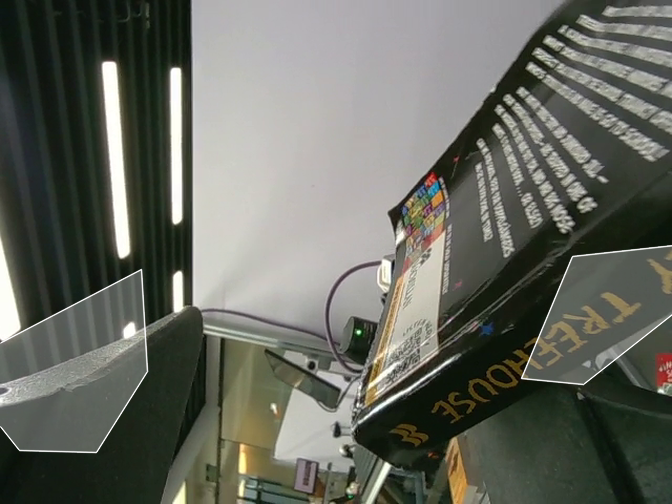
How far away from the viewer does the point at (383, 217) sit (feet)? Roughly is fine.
3
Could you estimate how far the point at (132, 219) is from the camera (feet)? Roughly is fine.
9
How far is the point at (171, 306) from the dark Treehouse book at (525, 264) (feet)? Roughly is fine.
12
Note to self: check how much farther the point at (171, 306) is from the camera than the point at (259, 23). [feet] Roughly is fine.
9
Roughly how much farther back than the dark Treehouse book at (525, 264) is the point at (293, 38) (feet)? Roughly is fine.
2
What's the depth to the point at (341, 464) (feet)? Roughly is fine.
12
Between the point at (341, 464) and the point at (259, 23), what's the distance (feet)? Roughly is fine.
12
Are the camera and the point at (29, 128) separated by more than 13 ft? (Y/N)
N.
